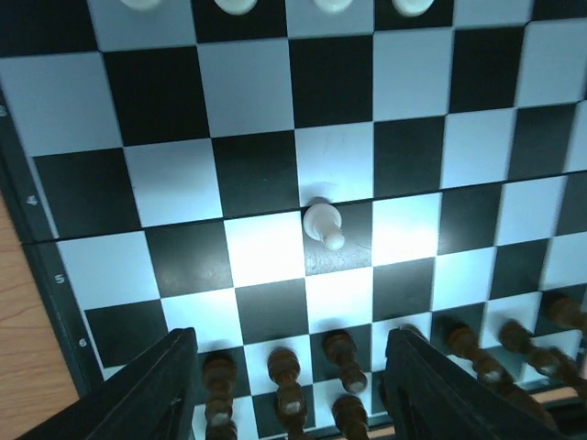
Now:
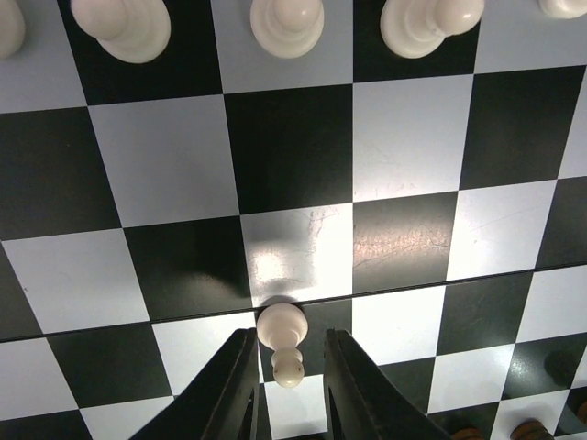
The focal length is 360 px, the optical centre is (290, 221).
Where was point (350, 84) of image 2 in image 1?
[372, 33]
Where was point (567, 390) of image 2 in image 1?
[537, 292]
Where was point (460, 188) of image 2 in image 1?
[448, 113]
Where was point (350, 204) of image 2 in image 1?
[372, 123]
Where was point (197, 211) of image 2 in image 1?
[264, 126]
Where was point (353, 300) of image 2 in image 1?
[373, 203]
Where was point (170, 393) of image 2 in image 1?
[231, 286]
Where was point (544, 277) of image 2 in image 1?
[511, 188]
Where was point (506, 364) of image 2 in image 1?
[489, 266]
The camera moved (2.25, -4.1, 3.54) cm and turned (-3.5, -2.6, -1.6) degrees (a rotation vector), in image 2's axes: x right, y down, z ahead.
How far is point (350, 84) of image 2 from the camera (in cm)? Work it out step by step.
Match in image 1: (372, 33)
Lens distortion: small
Without the rotation = (372, 33) rotated by (3.5, 2.6, 1.6) degrees = (398, 4)
Parallax in y = 4 - 84 = -80 px
Pixels from centre = 4 - 221 = -217 px
Depth = (focal length × move down - pixels from centre × move ahead) / parallax = (360 × (-4.1) - (-217) × 3.54) / (-80) = (-1476 - (-768.18)) / (-80) = -707.82 / (-80) = 8.8 cm
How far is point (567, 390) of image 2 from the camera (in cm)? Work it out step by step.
Match in image 1: (537, 292)
Lens distortion: small
Without the rotation = (537, 292) rotated by (3.5, 2.6, 1.6) degrees = (557, 279)
Parallax in y = 279 - 390 = -111 px
Pixels from centre = 279 - 221 = 58 px
Depth = (focal length × move down - pixels from centre × move ahead) / parallax = (360 × (-4.1) - 58 × 3.54) / (-111) = (-1476 - 205.32) / (-111) = -1681.32 / (-111) = 15.1 cm
